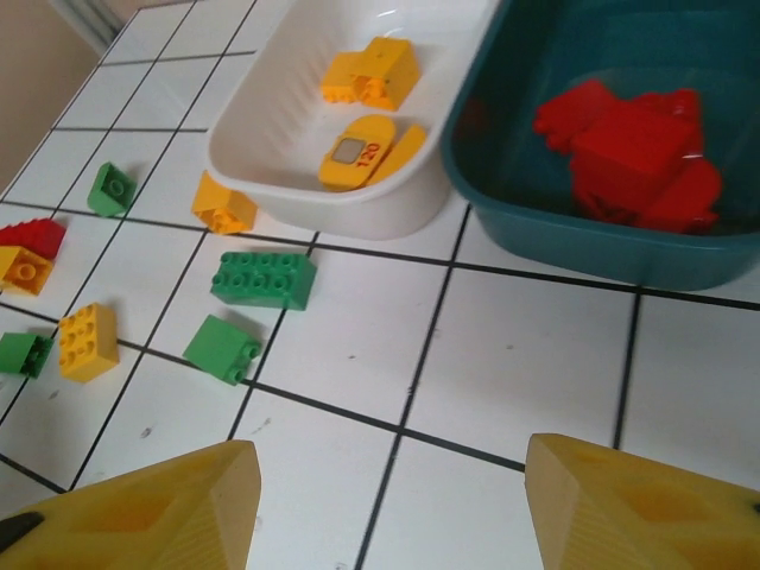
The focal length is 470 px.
Query: Is it the yellow lego seen at <88, 344> or the small green brick seen at <112, 192> that's closer to the camera?
Result: the yellow lego
Query: How much length does the yellow lego seen at <88, 344> have?
Result: 5.2 cm
